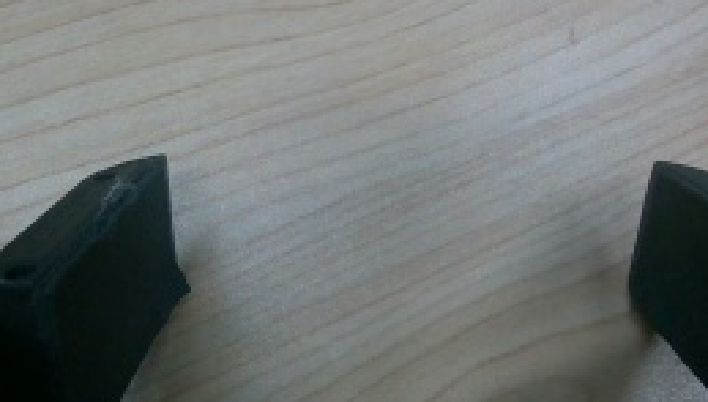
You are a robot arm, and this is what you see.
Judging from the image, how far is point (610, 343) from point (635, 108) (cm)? 4.7
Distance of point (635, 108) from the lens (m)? 0.117
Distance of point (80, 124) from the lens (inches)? 4.4
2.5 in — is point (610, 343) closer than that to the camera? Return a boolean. False
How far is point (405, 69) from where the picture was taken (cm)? 11.9
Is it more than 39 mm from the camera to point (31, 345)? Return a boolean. True
